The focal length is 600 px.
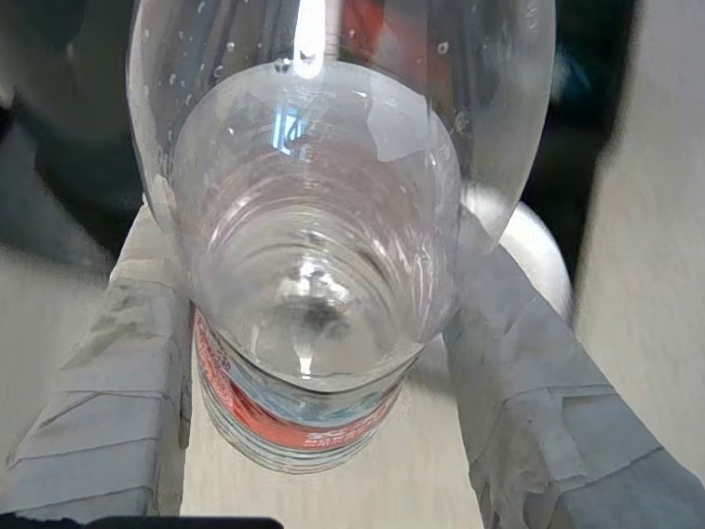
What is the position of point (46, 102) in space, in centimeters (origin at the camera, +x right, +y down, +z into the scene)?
(-13.8, -7.3, 25.6)

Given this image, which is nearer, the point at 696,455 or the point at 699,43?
the point at 696,455

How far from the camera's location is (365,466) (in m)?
0.285

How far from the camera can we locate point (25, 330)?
30.8 centimetres

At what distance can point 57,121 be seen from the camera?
0.269 meters

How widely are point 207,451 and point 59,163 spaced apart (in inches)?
6.80

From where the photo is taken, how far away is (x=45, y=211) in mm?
333

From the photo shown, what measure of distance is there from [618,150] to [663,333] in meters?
0.108

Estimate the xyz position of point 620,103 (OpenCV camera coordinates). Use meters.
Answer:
(0.121, -0.073, 0.295)

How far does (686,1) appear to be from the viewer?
406 mm

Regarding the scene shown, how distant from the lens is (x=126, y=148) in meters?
0.295

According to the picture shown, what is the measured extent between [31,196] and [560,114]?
29.2 centimetres

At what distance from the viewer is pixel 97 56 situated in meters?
0.240

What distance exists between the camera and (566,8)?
30.5 centimetres

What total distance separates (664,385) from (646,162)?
0.409ft

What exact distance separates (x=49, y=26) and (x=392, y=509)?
0.819ft

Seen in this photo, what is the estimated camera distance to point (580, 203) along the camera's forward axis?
328mm

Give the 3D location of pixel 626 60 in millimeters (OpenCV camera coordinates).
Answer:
(125, -94, 299)

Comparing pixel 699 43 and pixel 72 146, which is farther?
pixel 699 43

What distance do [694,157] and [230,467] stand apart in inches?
11.71
